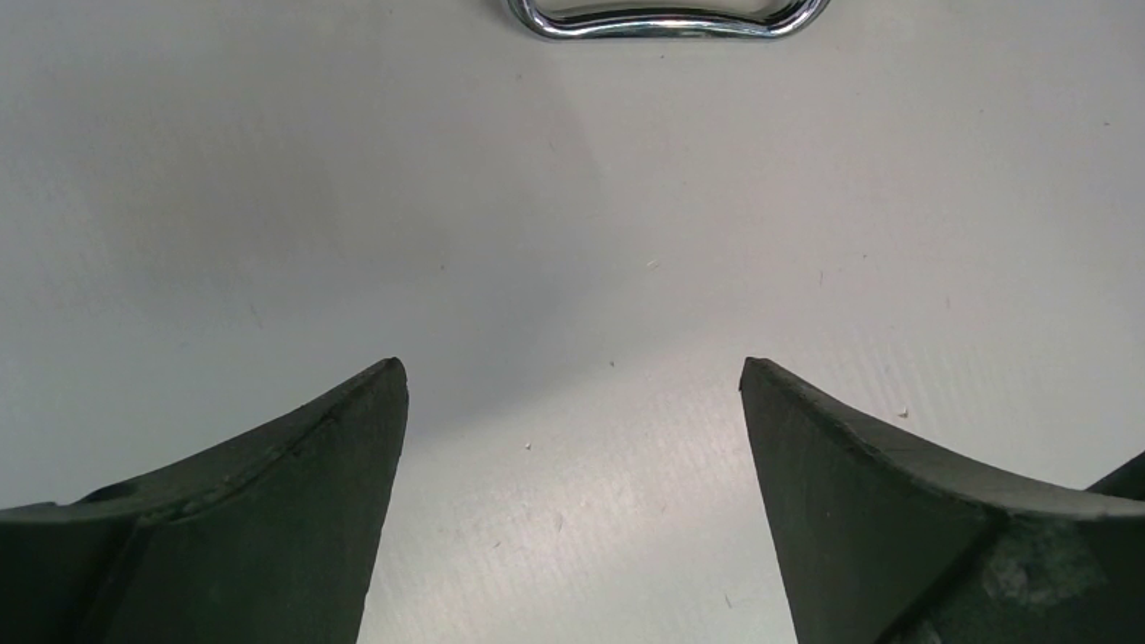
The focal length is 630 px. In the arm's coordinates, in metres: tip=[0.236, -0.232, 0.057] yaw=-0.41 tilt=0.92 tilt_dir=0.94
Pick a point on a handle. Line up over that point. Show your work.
Handle: at (659, 18)
Going straight down, the gripper lands at: (531, 356)
Error right in the image ≈ 0.042 m
Error up in the image ≈ 0.111 m
Image right, in the arm's axes = (cos(yaw), sin(yaw)) = (cos(-0.41), sin(-0.41)) = (0.917, -0.399)
Image up, in the arm's axes = (-sin(yaw), cos(yaw)) = (0.399, 0.917)
Move = error right × image right + error up × image up = 0.042 × (0.917, -0.399) + 0.111 × (0.399, 0.917) = (0.083, 0.085) m
Target = tip + move = (0.236, -0.232) + (0.083, 0.085) = (0.319, -0.147) m
Distance to move = √(0.083² + 0.085²) = 0.119 m
Lined up before the move (within 0.02 m)? 0.119 ≥ 0.02, so no
